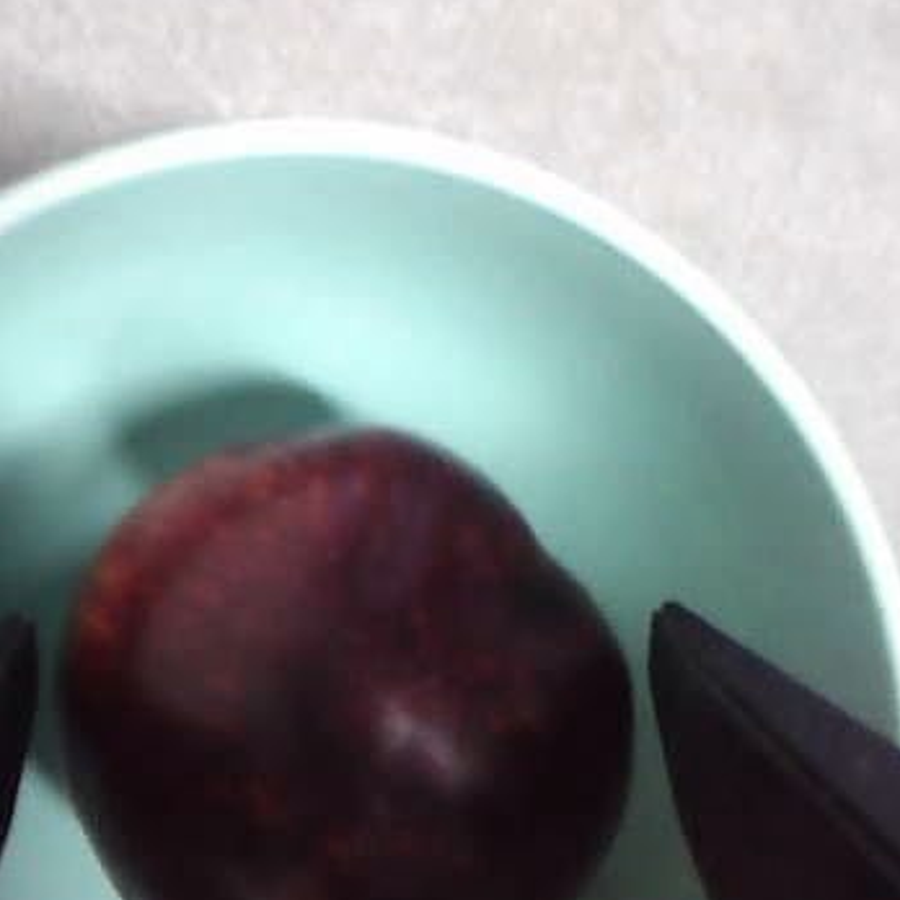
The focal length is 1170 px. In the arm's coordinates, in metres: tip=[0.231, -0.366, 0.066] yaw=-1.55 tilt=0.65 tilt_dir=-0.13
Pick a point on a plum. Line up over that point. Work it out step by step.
Plum: pixel (350, 704)
Where the gripper would land: (357, 643)
Error right in the picture ≈ -0.003 m
Error up in the picture ≈ -0.006 m
Picture right, in the arm's axes = (cos(yaw), sin(yaw)) = (cos(-1.55), sin(-1.55)) = (0.021, -1.000)
Picture up, in the arm's axes = (-sin(yaw), cos(yaw)) = (1.000, 0.021)
Move = error right · picture right + error up · picture up = -0.003 · (0.021, -1.000) + (-0.006) · (1.000, 0.021) = (-0.006, 0.003) m
New position = tip + move = (0.231, -0.366) + (-0.006, 0.003) = (0.225, -0.363) m
Distance to move = √((-0.006)² + 0.003²) = 0.007 m
Lined up before moving (within 0.02 m)? 0.007 < 0.02, so yes
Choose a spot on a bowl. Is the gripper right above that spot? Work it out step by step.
Bowl: pixel (275, 293)
Where the gripper would land: (357, 643)
Error right in the picture ≈ -0.008 m
Error up in the picture ≈ 0.045 m
Picture right, in the arm's axes = (cos(yaw), sin(yaw)) = (cos(-1.55), sin(-1.55)) = (0.021, -1.000)
Picture up, in the arm's axes = (-sin(yaw), cos(yaw)) = (1.000, 0.021)
Move = error right · picture right + error up · picture up = -0.008 · (0.021, -1.000) + 0.045 · (1.000, 0.021) = (0.045, 0.009) m
New position = tip + move = (0.231, -0.366) + (0.045, 0.009) = (0.276, -0.357) m
Distance to move = √(0.045² + 0.009²) = 0.046 m
Lined up (within 0.02 m)? 0.046 ≥ 0.02, so no
